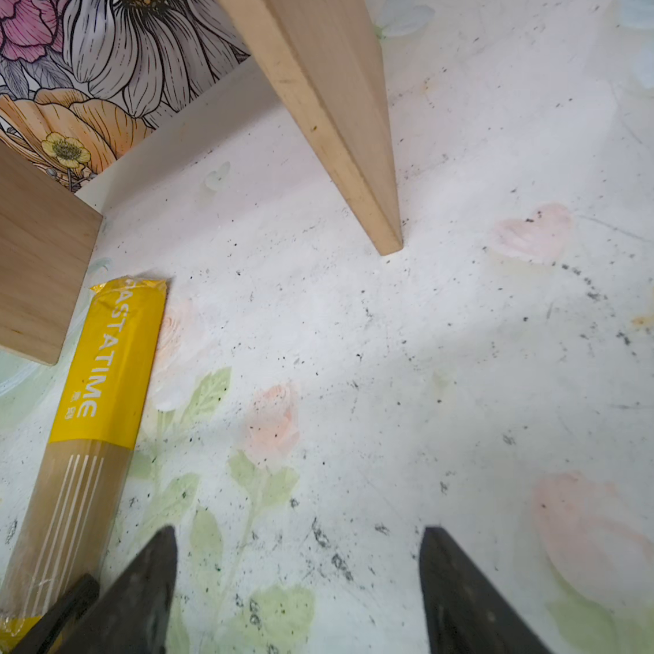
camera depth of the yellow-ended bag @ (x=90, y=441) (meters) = 0.279
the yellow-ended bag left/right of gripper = left
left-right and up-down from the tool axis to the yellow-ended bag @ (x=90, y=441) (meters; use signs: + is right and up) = (-0.147, -0.106)
